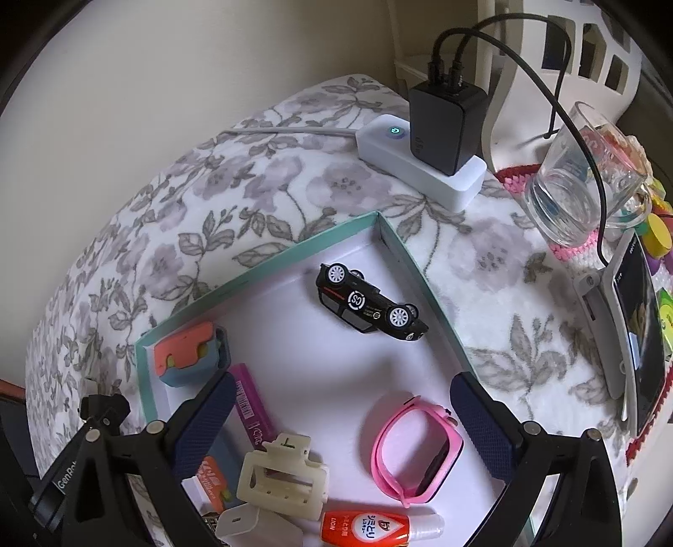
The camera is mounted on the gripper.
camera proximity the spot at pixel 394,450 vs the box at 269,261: The spot at pixel 394,450
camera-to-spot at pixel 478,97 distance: 108 millimetres
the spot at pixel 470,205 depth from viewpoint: 185 millimetres
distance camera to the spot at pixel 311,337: 172 millimetres
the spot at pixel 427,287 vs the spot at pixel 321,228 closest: The spot at pixel 427,287
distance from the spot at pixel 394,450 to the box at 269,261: 145 millimetres
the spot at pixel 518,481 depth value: 41 millimetres
